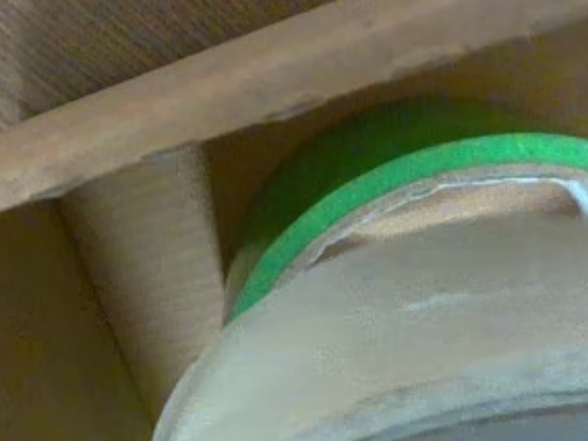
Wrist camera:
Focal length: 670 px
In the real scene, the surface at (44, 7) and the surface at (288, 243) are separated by 8 cm, point to point.
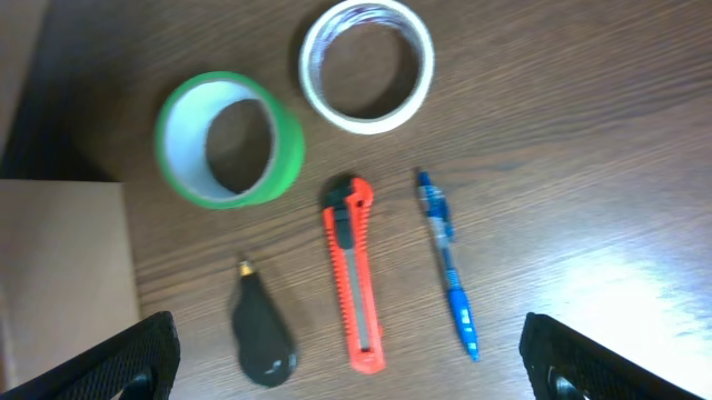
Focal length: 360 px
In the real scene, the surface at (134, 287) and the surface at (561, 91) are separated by 37 cm, point to point.
